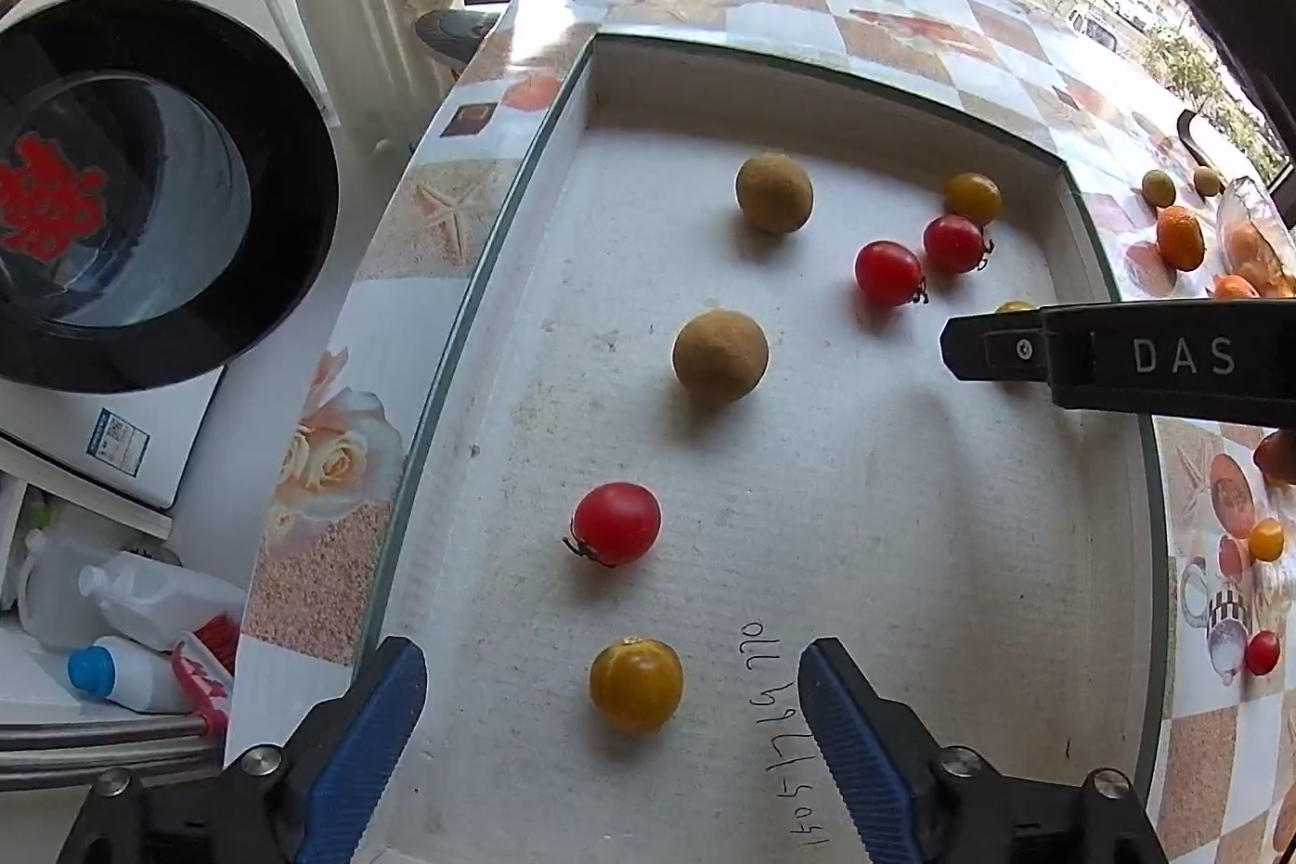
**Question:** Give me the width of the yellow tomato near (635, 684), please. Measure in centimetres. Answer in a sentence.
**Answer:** The width across the yellow tomato near (635, 684) works out to 2.2 cm.

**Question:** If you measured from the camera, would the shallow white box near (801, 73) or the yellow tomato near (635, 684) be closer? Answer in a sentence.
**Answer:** Depth-wise, of the shallow white box near (801, 73) and the yellow tomato near (635, 684), the nearer is the yellow tomato.

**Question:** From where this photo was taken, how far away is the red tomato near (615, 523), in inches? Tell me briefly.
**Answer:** The red tomato near (615, 523) sits 5.2 in from the camera.

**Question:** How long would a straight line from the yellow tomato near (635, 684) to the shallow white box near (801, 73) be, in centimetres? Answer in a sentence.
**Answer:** The distance of the yellow tomato near (635, 684) from the shallow white box near (801, 73) is about 22.2 cm.

